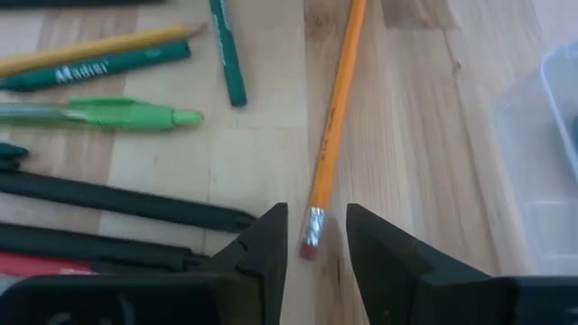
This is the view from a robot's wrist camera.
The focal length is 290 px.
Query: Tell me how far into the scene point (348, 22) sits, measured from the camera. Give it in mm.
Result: Around 157 mm.
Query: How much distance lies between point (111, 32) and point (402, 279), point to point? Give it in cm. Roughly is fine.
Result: 17 cm
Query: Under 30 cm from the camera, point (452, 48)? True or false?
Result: True
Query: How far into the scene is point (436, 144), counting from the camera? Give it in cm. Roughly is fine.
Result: About 14 cm.
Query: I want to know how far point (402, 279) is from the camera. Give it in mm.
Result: It's about 65 mm away.
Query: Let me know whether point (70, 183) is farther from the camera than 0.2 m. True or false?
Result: False
